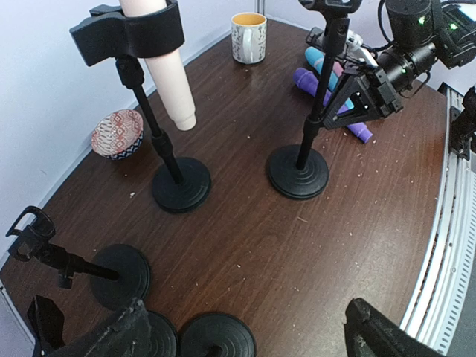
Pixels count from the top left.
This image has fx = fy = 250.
Q: Would you need to subtract from the cream microphone's x-coordinate to reach the centre's x?
A: No
Q: Suppose you trimmed away the left half of the picture. Would most of the cream microphone remain?
A: No
